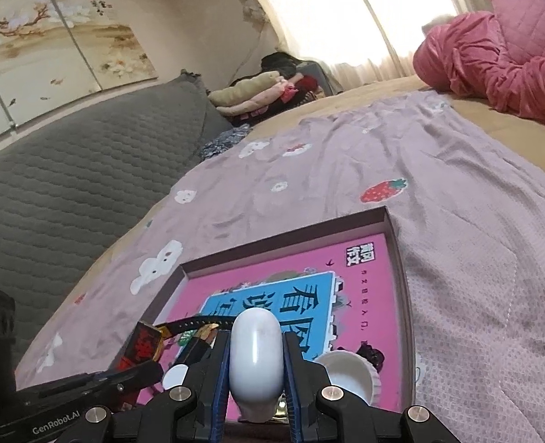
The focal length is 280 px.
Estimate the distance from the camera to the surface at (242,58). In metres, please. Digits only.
2.52

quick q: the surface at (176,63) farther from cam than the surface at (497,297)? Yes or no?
yes

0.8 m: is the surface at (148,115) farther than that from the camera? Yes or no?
yes

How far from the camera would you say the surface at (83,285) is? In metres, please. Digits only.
0.64

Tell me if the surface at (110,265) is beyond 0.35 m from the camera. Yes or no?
yes

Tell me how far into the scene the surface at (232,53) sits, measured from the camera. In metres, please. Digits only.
2.50

